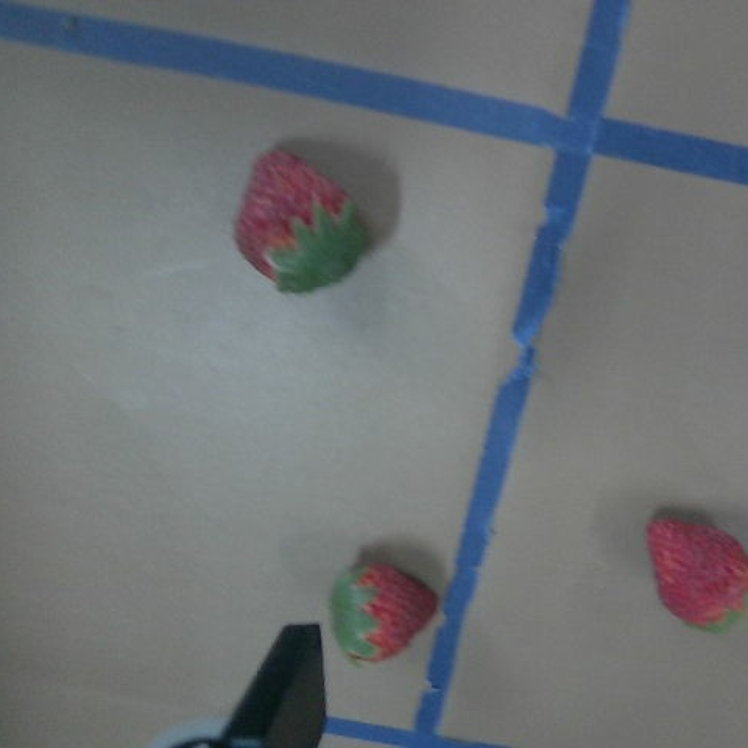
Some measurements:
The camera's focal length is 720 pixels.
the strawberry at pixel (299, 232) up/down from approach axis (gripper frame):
up by 9.1 cm
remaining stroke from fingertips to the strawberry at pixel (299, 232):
2.6 cm
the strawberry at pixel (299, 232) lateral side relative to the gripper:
left
